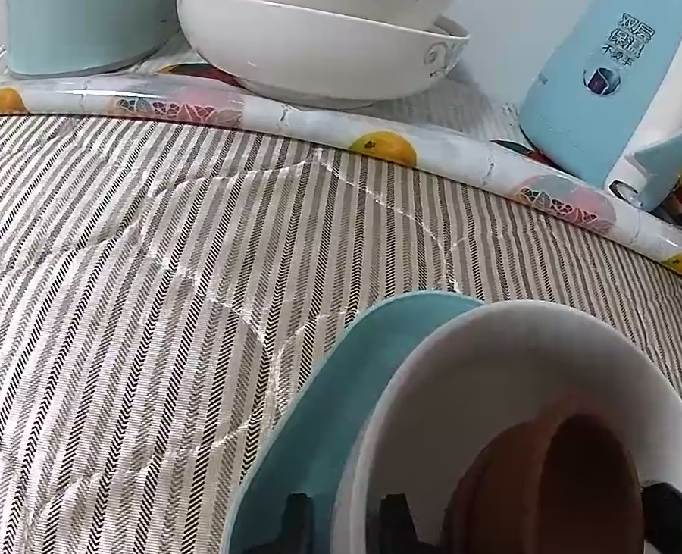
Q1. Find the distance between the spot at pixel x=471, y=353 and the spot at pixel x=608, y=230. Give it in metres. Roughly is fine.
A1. I'd say 0.24 m.

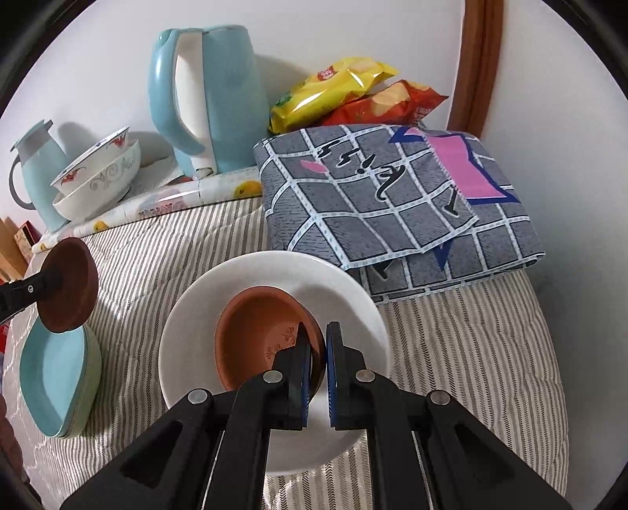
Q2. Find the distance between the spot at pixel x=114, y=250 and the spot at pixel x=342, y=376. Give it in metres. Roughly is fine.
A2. I'd say 0.33 m.

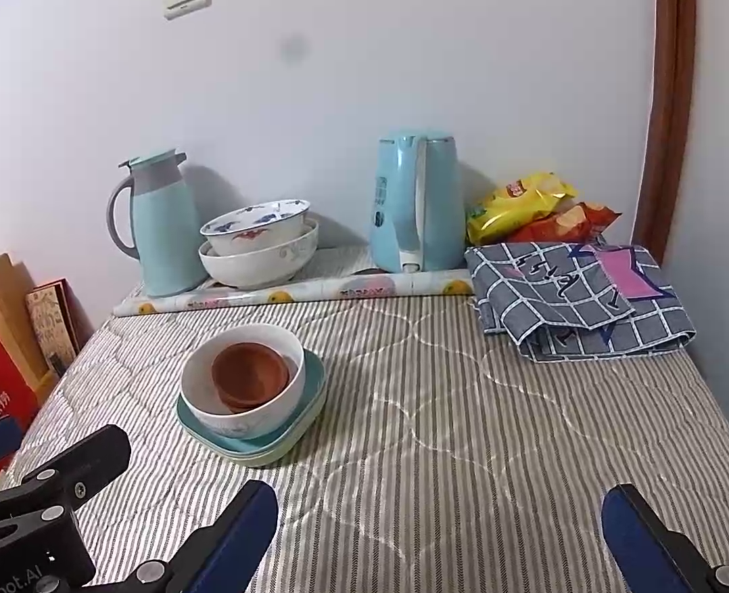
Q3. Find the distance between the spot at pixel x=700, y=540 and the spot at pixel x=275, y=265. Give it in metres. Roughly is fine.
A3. I'd say 0.60 m.

